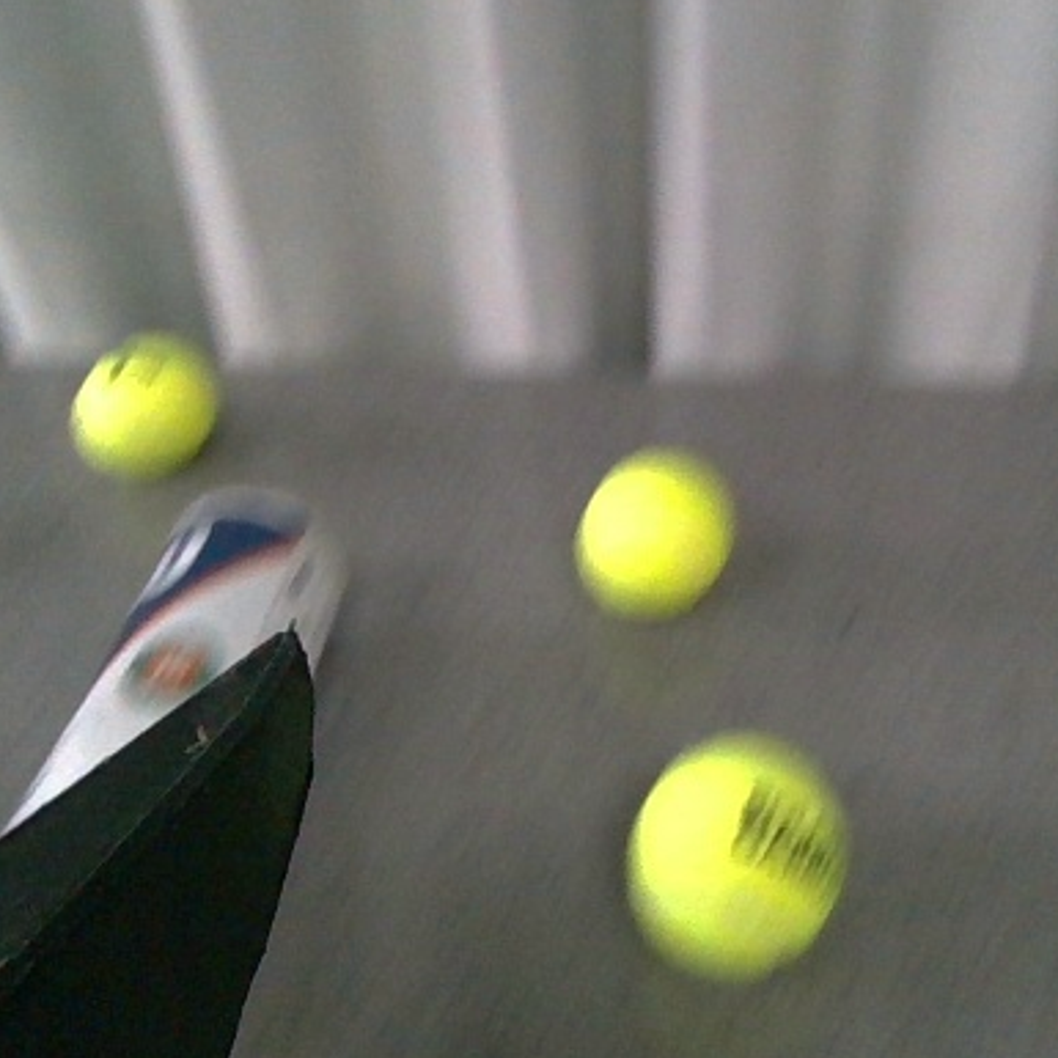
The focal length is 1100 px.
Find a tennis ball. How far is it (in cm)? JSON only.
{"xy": [740, 831], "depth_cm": 32.9}
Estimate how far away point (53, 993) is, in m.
0.065
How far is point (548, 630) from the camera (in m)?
0.495
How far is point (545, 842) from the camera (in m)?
0.399
